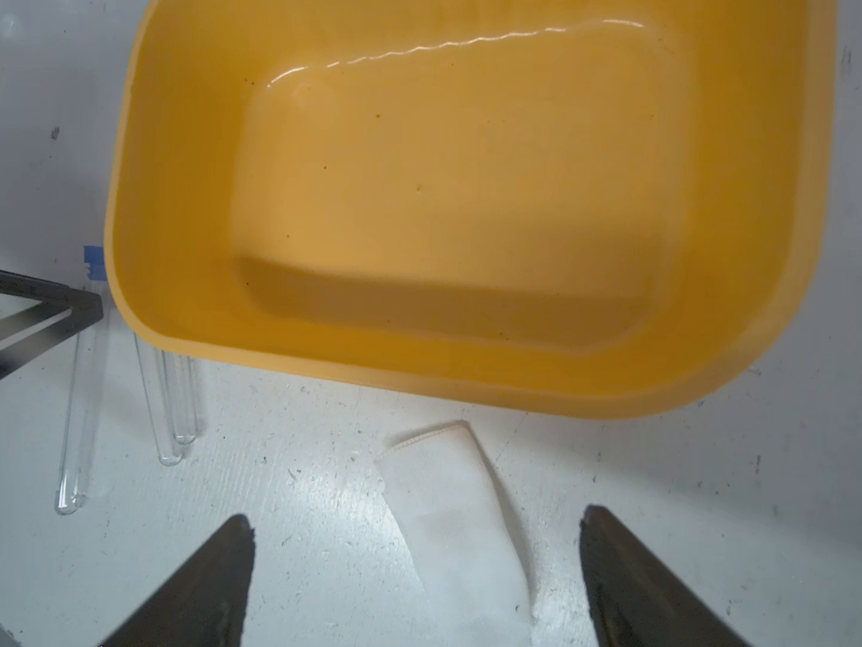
**Question:** How big is the sideways gap from the hand to the white cloth at (x=452, y=514), and which way (centimeters)? A rough figure will do.
**Answer:** 3 cm right.

**Question:** How far past the fingertips, in the pointing direction, is the white cloth at (x=452, y=514) (centimeters)? A rough figure will do.
**Answer:** Roughly 5 cm.

